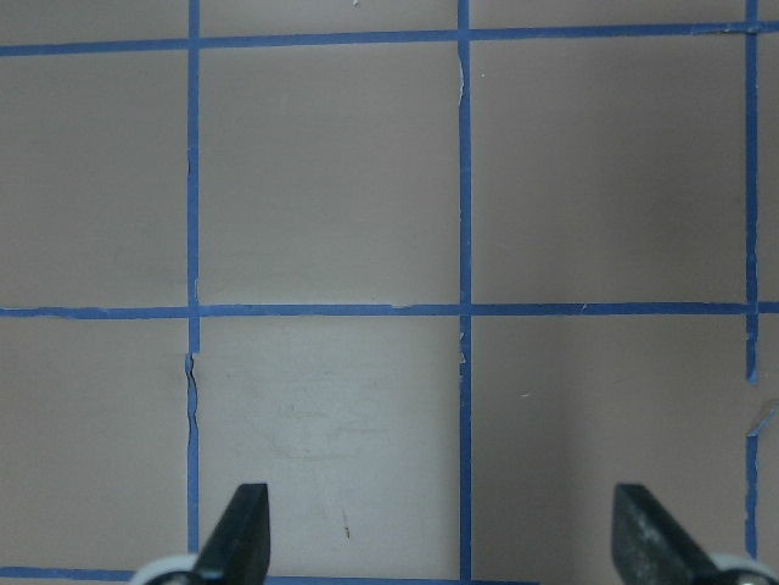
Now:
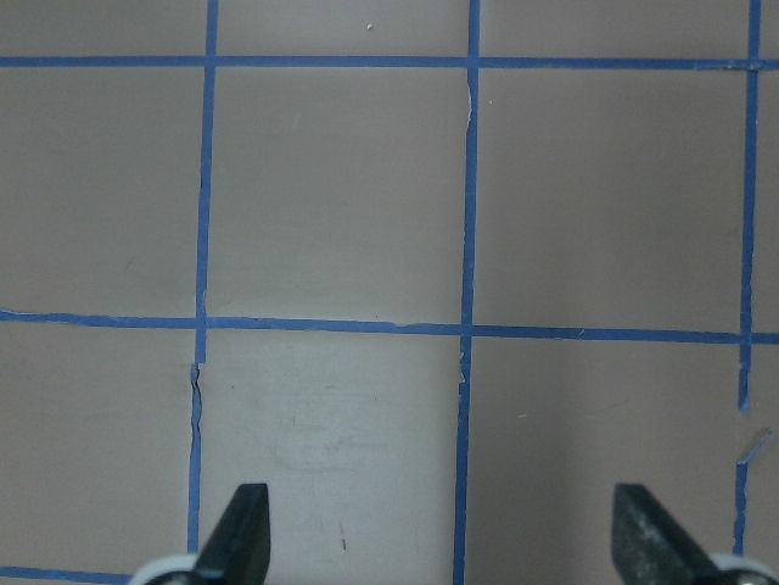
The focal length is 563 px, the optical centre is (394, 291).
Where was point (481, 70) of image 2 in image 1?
[472, 42]
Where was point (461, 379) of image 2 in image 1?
[462, 360]
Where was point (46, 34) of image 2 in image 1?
[25, 22]
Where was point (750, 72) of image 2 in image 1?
[748, 35]
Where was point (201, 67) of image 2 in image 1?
[184, 50]
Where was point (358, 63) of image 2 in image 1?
[345, 40]
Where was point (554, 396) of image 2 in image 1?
[557, 374]
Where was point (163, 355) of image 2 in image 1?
[156, 346]
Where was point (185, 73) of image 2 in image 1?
[168, 57]
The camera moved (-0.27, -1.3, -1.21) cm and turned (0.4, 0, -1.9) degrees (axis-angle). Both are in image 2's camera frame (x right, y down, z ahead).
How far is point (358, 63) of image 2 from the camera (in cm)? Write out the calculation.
In image 1: (345, 40)
Lens distortion: small
Corrected for the turn = (345, 40) rotated by (-0.4, 0, 1.9) degrees = (353, 43)
Disparity in y = 43 - 63 = -20 px
Pixels from centre = 43 - 291 = -248 px
Depth = (focal length * move down - pixels from centre * move ahead) / disparity = (563 * (-1.3) - (-248) * (-1.21)) / (-20) = (-731.9 - 300.08) / (-20) = -1031.98 / (-20) = 51.6 cm
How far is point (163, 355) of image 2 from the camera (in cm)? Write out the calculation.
In image 1: (156, 346)
Lens distortion: small
Corrected for the turn = (156, 346) rotated by (-0.4, 0, 1.9) degrees = (154, 342)
Disparity in y = 342 - 355 = -13 px
Pixels from centre = 342 - 291 = 51 px
Depth = (focal length * move down - pixels from centre * move ahead) / disparity = (563 * (-1.3) - 51 * (-1.21)) / (-13) = (-731.9 - (-61.71)) / (-13) = -670.19 / (-13) = 51.6 cm
